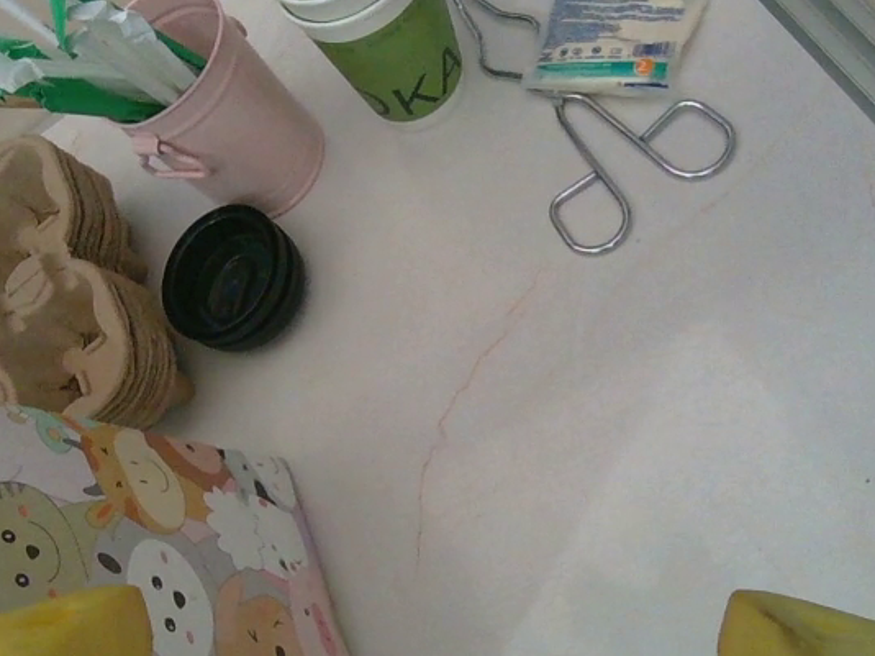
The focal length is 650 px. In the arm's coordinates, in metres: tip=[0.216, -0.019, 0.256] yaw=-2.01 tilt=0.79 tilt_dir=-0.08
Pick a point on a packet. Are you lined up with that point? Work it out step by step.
Packet: at (610, 30)
Going straight down, the gripper lands at: (600, 582)
Error right in the image ~ 0.027 m
Error up in the image ~ 0.311 m
Image right, in the arm's axes = (cos(yaw), sin(yaw)) = (cos(-2.01), sin(-2.01)) = (-0.425, -0.905)
Image up, in the arm's axes = (-sin(yaw), cos(yaw)) = (0.905, -0.425)
Move = error right * image right + error up * image up = 0.027 * (-0.425, -0.905) + 0.311 * (0.905, -0.425) = (0.270, -0.157) m
Goal = tip + move = (0.216, -0.019) + (0.270, -0.157) = (0.486, -0.176) m
Distance to move = sqrt(0.270**2 + (-0.157)**2) = 0.312 m
Lined up (within 0.02 m)? 0.312 >= 0.02, so no
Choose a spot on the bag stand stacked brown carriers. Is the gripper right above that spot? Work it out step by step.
Bag stand stacked brown carriers: at (53, 292)
Going straight down, the gripper lands at: (600, 582)
Error right in the image ~ -0.307 m
Error up in the image ~ 0.166 m
Image right, in the arm's axes = (cos(yaw), sin(yaw)) = (cos(-2.01), sin(-2.01)) = (-0.425, -0.905)
Image up, in the arm's axes = (-sin(yaw), cos(yaw)) = (0.905, -0.425)
Move = error right * image right + error up * image up = -0.307 * (-0.425, -0.905) + 0.166 * (0.905, -0.425) = (0.281, 0.207) m
Goal = tip + move = (0.216, -0.019) + (0.281, 0.207) = (0.497, 0.188) m
Distance to move = sqrt(0.281**2 + 0.207**2) = 0.349 m
Lined up (within 0.02 m)? 0.349 >= 0.02, so no
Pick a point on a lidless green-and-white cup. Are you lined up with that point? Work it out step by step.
Lidless green-and-white cup: at (390, 54)
Going straight down, the gripper lands at: (600, 582)
Error right in the image ~ -0.086 m
Error up in the image ~ 0.275 m
Image right, in the arm's axes = (cos(yaw), sin(yaw)) = (cos(-2.01), sin(-2.01)) = (-0.425, -0.905)
Image up, in the arm's axes = (-sin(yaw), cos(yaw)) = (0.905, -0.425)
Move = error right * image right + error up * image up = -0.086 * (-0.425, -0.905) + 0.275 * (0.905, -0.425) = (0.285, -0.039) m
Goal = tip + move = (0.216, -0.019) + (0.285, -0.039) = (0.501, -0.058) m
Distance to move = sqrt(0.285**2 + (-0.039)**2) = 0.288 m
Lined up (within 0.02 m)? 0.288 >= 0.02, so no
